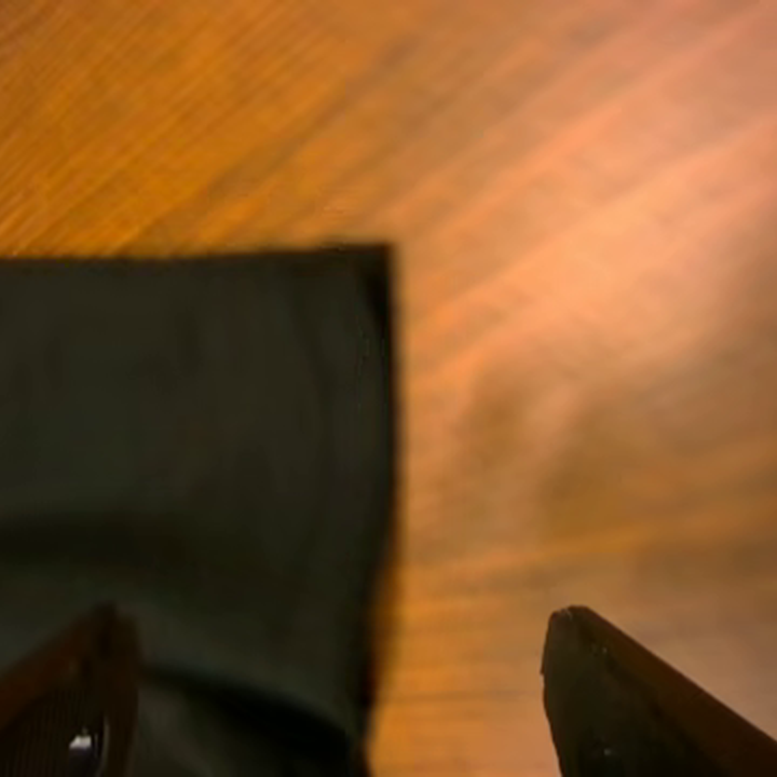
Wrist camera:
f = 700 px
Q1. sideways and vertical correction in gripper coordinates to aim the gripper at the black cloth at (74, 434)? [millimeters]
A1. left 93 millimeters; down 45 millimeters

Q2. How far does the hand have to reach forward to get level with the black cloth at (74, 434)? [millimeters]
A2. 141 millimeters

